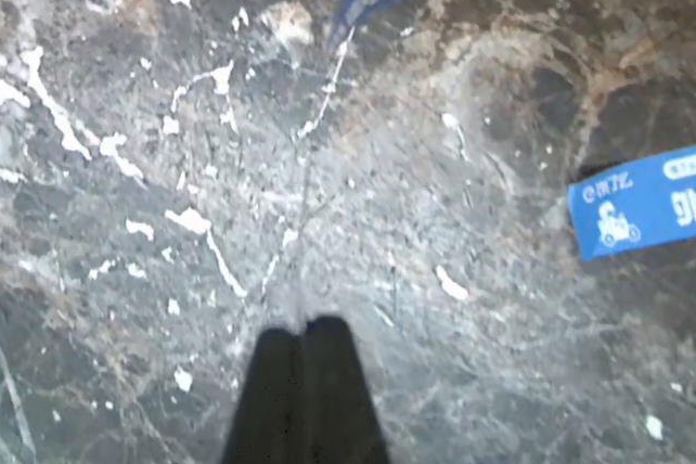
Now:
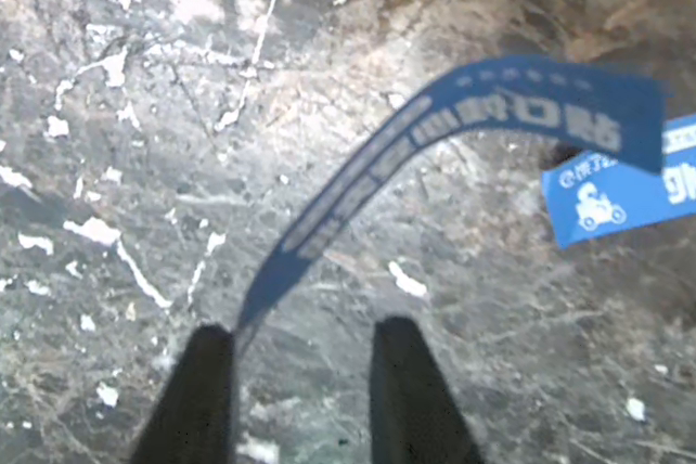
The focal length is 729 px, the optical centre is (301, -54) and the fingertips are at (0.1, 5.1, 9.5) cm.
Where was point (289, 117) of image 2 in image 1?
[359, 128]
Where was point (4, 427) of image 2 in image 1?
[89, 406]
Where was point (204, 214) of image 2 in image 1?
[282, 210]
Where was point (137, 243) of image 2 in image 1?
[224, 234]
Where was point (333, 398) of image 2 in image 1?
[382, 397]
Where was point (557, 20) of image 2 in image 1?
[581, 57]
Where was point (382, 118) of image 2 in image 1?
[436, 134]
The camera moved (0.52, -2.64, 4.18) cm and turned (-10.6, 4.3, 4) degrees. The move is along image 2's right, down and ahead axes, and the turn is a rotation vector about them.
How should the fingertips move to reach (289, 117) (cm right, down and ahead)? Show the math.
Match in image 1: (359, 128)
Lens distortion: small
With the camera's turn undone = (359, 128) rotated by (10.6, -4.3, -4) degrees = (311, -13)
Parallax in y = -13 - 117 = -130 px
Pixels from centre = -13 - (-54) = 41 px
Depth = (focal length * move down - pixels from centre * move ahead) / parallax = (729 * (-2.64) - 41 * 4.18) / (-130) = (-1924.56 - 171.38) / (-130) = -2095.94 / (-130) = 16.1 cm
Right of the camera ~ -0.3 cm
Down from the camera ~ 3.5 cm
From the fingertips = (right, down, depth) - fingertips = (-0.3, 3.5, 16.1) - (0.1, 5.1, 9.5) = (-0.4, -1.6, 6.6) cm
Between the fingers? no
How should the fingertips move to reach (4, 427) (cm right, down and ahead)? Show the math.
Match in image 1: (89, 406)
Lens distortion: small
With the camera's turn undone = (89, 406) rotated by (10.6, -4.3, -4) degrees = (77, 257)
Parallax in y = 257 - 427 = -170 px
Pixels from centre = 257 - (-54) = 311 px
Depth = (focal length * move down - pixels from centre * move ahead) / parallax = (729 * (-2.64) - 311 * 4.18) / (-170) = (-1924.56 - 1299.98) / (-170) = -3224.54 / (-170) = 19.0 cm
Right of the camera ~ -7.7 cm
Down from the camera ~ 11.8 cm
From the fingertips = (right, down, depth) - fingertips = (-7.7, 11.8, 19.0) - (0.1, 5.1, 9.5) = (-7.8, 6.7, 9.5) cm
Between the fingers? no
